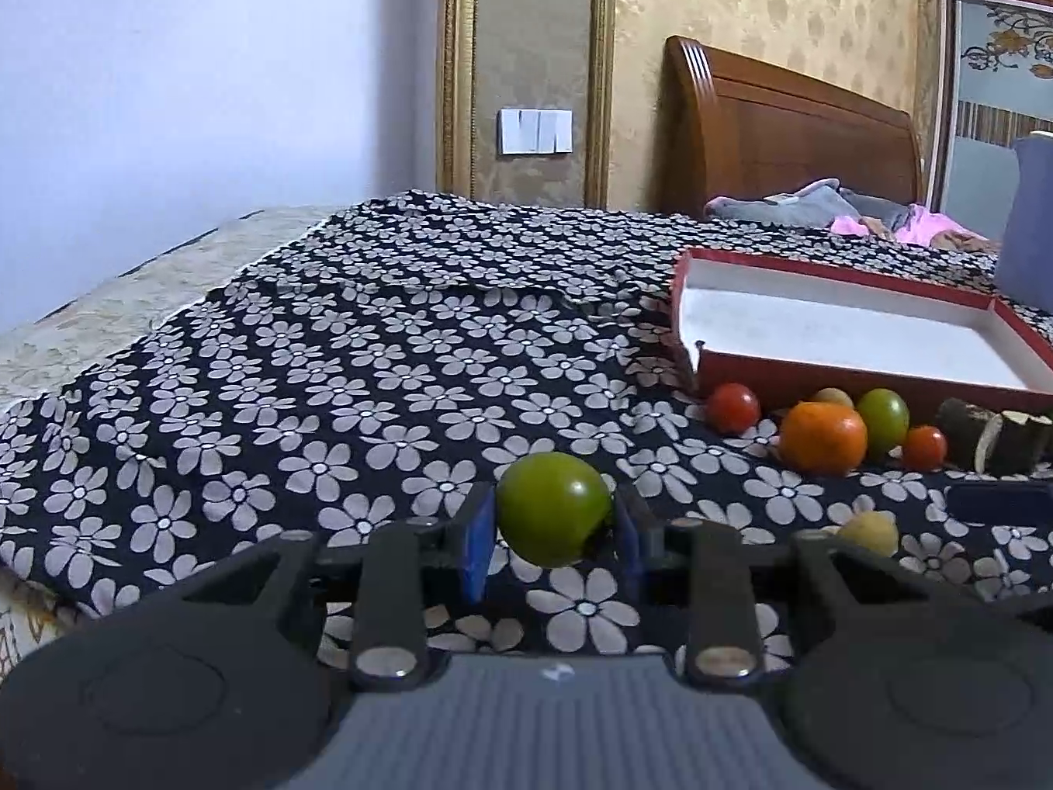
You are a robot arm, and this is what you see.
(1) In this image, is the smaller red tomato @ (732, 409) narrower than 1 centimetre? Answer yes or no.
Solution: no
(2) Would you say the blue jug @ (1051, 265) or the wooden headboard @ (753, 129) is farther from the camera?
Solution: wooden headboard
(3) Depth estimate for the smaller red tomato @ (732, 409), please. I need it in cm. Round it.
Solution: 29
